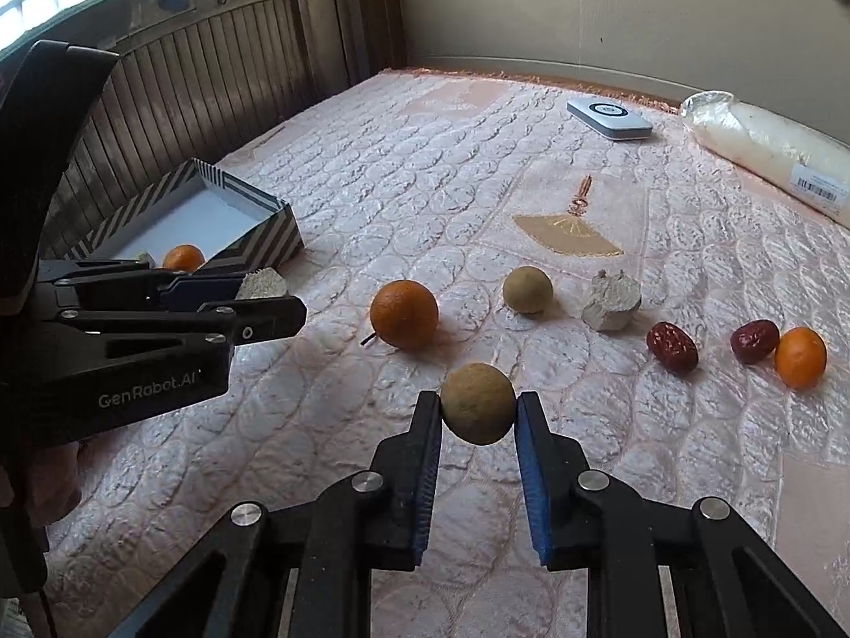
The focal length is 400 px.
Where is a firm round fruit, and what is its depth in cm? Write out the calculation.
Pixel: (403, 312)
Edge pixels: (371, 304), (436, 324)
Apparent size = sqrt((436 - 371)^2 + (324 - 304)^2) = 68 px
Real size: about 3.2 cm
Depth = focal length * real size / apparent size = 400 * 3.2 / 68 = 18.8 cm
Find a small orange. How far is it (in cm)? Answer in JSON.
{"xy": [800, 359], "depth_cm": 14.6}
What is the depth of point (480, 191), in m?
0.292
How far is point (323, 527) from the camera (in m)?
0.063
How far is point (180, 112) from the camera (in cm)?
41.5
